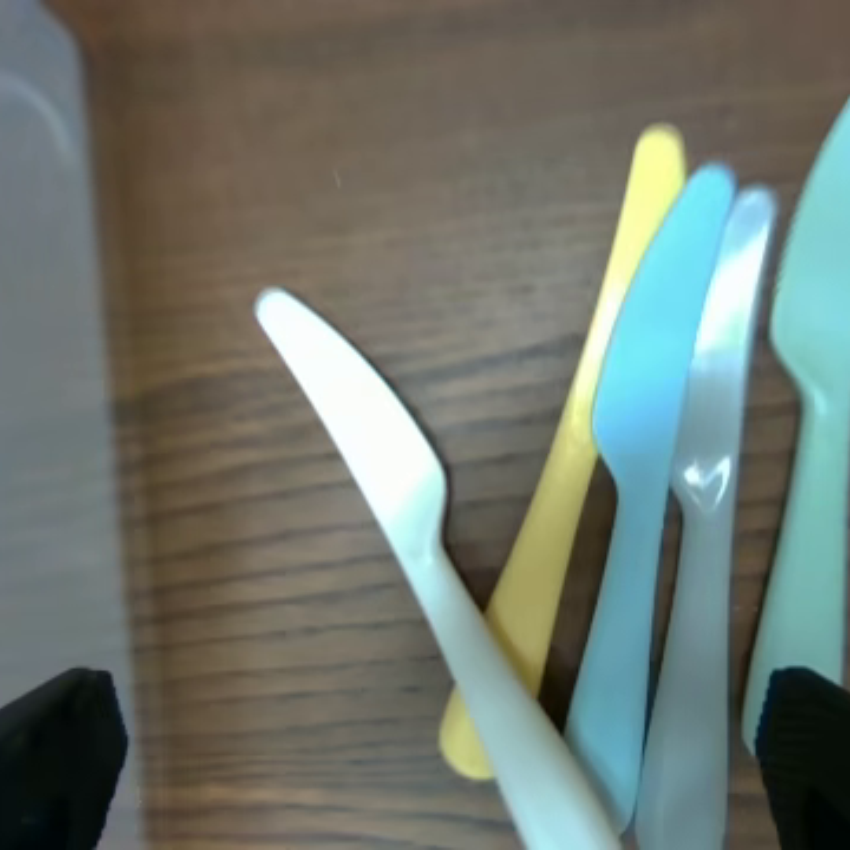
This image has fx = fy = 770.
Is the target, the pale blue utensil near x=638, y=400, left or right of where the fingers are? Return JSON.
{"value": "right"}
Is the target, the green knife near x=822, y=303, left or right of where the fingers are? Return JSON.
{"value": "right"}
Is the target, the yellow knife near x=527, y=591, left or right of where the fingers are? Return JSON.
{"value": "right"}
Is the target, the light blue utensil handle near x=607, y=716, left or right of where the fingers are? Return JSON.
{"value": "right"}
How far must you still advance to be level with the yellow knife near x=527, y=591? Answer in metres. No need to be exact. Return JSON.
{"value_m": 0.09}
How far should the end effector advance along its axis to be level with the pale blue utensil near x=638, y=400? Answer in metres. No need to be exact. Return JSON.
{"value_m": 0.11}
